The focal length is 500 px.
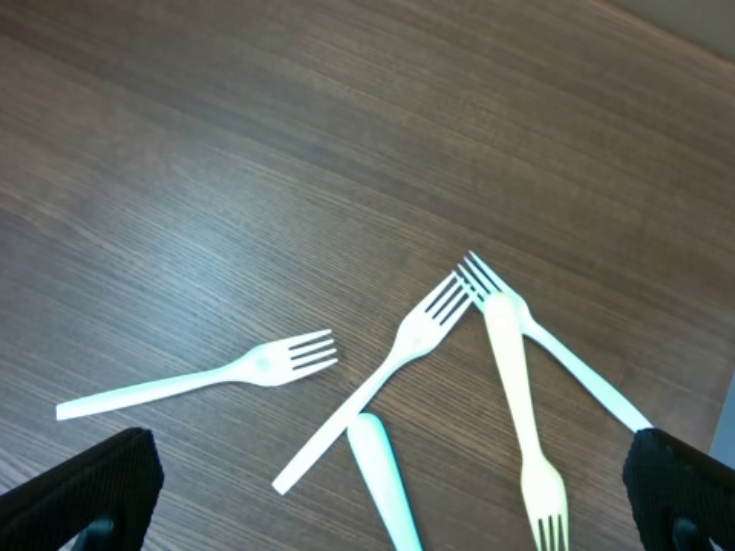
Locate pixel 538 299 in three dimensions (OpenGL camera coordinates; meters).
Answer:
(0.117, -0.016, -0.334)

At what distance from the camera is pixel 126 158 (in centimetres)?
35.2

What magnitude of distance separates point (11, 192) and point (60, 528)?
34.5cm

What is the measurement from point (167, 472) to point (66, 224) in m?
0.174

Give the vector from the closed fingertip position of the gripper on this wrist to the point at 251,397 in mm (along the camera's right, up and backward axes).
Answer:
(-75, -41, -215)

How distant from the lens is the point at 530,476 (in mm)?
293

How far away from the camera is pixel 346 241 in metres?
0.341

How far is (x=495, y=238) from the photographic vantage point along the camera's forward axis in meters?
0.346

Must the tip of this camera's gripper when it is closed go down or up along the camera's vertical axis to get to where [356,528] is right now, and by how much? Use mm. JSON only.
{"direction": "down", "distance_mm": 115}

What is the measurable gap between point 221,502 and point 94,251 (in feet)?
0.586

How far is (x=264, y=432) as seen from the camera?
304 millimetres

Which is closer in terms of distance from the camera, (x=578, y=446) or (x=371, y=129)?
(x=578, y=446)

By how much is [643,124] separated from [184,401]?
39.0 cm

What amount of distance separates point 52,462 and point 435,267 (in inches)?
10.19

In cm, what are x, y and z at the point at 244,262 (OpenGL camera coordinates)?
(-8.1, 0.9, -33.4)

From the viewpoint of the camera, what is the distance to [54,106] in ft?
1.187

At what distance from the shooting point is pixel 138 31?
0.383 meters

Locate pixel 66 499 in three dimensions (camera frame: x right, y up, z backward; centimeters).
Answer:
(-4.2, -3.2, -7.2)

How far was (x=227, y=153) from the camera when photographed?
35.6cm

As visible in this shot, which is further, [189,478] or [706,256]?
[706,256]

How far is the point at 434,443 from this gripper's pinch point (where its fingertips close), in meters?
0.225

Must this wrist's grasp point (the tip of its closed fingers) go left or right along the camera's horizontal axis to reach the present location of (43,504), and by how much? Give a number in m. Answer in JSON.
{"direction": "left", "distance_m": 0.048}

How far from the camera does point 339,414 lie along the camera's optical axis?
0.307 metres

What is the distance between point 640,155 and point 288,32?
28.9cm
